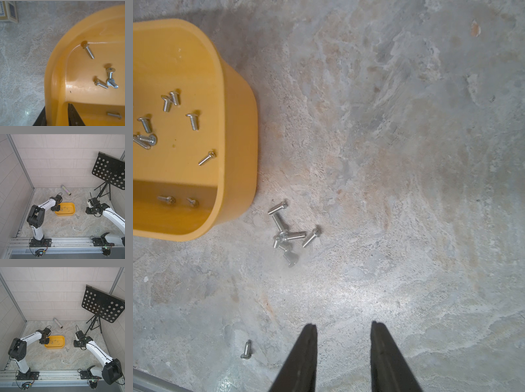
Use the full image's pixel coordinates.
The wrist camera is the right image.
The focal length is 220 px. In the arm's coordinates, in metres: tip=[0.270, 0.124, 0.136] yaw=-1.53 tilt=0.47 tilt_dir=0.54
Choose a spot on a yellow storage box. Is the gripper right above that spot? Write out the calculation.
Yellow storage box: at (239, 135)
Going straight down, the gripper lands at: (376, 254)
Error right in the image ~ -0.117 m
Error up in the image ~ 0.105 m
Image right, in the arm's axes = (cos(yaw), sin(yaw)) = (cos(-1.53), sin(-1.53)) = (0.041, -0.999)
Image up, in the arm's axes = (-sin(yaw), cos(yaw)) = (0.999, 0.041)
Move = error right * image right + error up * image up = -0.117 * (0.041, -0.999) + 0.105 * (0.999, 0.041) = (0.100, 0.121) m
New position = tip + move = (0.270, 0.124) + (0.100, 0.121) = (0.370, 0.245) m
Distance to move = sqrt(0.100**2 + 0.121**2) = 0.157 m
Lined up (within 0.02 m)? 0.157 >= 0.02, so no
